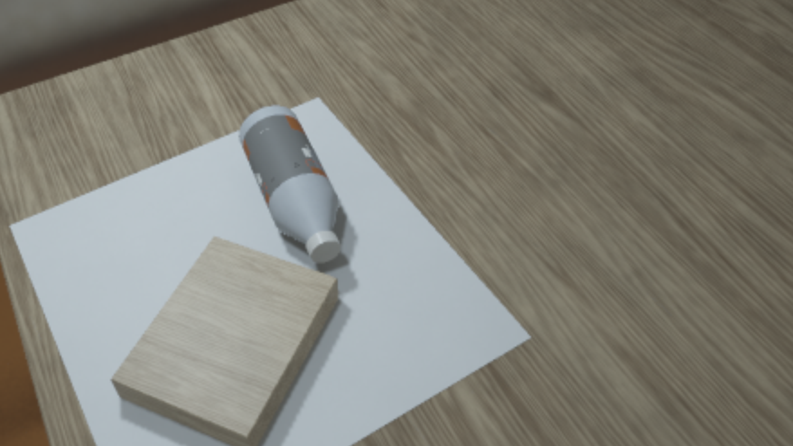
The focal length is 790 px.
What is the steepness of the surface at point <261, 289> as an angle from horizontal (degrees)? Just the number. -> 0
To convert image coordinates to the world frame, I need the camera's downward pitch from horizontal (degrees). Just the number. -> 50
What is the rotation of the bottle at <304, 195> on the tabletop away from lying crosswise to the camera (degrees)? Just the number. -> 67
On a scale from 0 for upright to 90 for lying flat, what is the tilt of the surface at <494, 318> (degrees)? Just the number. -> 90
